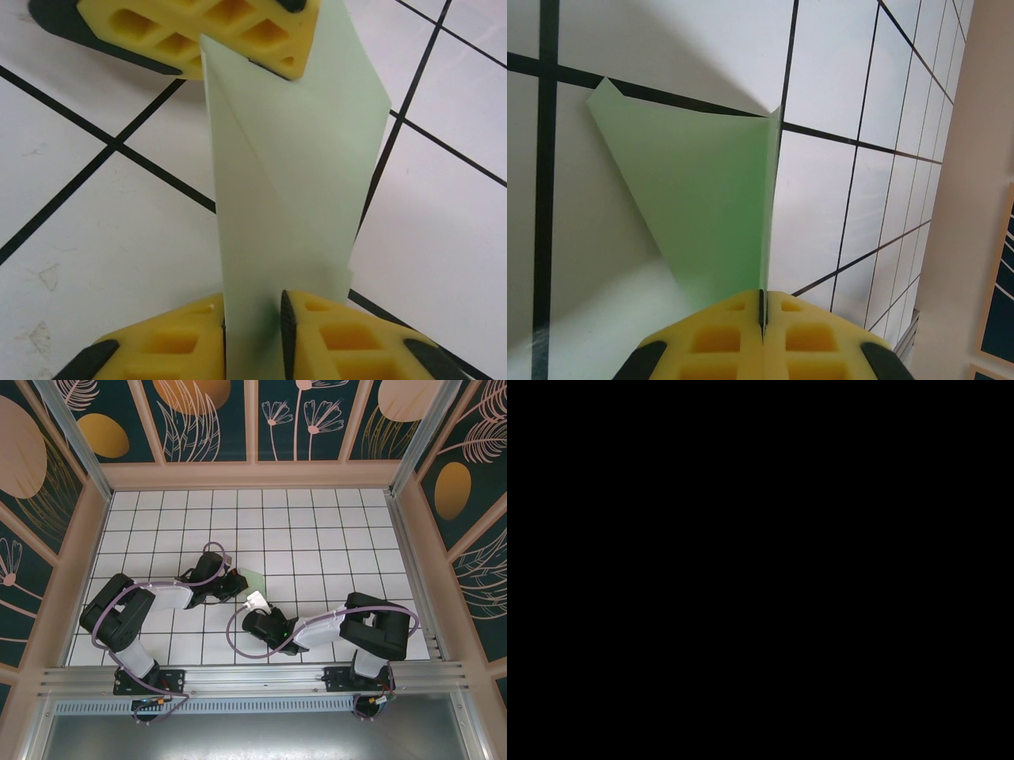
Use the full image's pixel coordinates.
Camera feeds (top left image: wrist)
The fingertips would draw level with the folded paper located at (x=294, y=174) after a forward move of 1.4 inches.
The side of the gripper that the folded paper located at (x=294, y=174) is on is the right.
